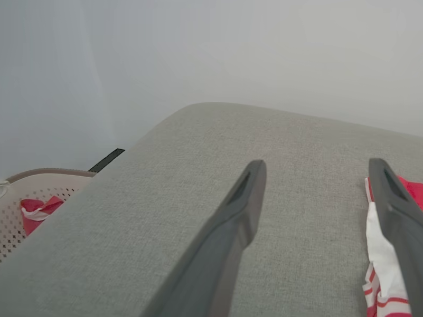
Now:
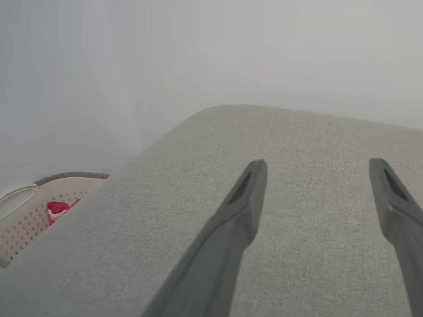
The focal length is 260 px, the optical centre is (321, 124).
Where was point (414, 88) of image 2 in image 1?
[395, 89]
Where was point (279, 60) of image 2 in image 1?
[262, 57]
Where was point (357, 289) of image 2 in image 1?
[332, 296]
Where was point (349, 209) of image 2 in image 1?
[328, 218]
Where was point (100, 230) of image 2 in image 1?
[82, 241]
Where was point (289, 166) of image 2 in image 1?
[271, 174]
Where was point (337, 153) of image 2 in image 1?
[318, 159]
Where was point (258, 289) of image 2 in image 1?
[240, 299]
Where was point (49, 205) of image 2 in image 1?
[23, 203]
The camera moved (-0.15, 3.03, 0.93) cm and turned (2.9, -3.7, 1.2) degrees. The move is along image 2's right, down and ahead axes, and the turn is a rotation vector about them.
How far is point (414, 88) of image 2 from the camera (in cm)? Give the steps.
Match in image 1: (395, 89)
Lens distortion: small
With the camera's turn undone = (395, 89) rotated by (-2.9, 3.7, -1.2) degrees = (412, 100)
Disparity in y = 100 - 88 = 12 px
Pixels from centre = 100 - 124 = -24 px
Depth = (focal length · move down - pixels from centre · move ahead) / disparity = (260 · 3.03 - (-24) · 0.93) / 12 = (787.8 - (-22.32)) / 12 = 810.12 / 12 = 67.5 cm
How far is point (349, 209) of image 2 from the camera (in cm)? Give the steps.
Match in image 1: (328, 218)
Lens distortion: small
With the camera's turn undone = (328, 218) rotated by (-2.9, 3.7, -1.2) degrees = (347, 233)
Disparity in y = 233 - 209 = 24 px
Pixels from centre = 233 - 124 = 109 px
Depth = (focal length · move down - pixels from centre · move ahead) / disparity = (260 · 3.03 - 109 · 0.93) / 24 = (787.8 - 101.37) / 24 = 686.43 / 24 = 28.6 cm
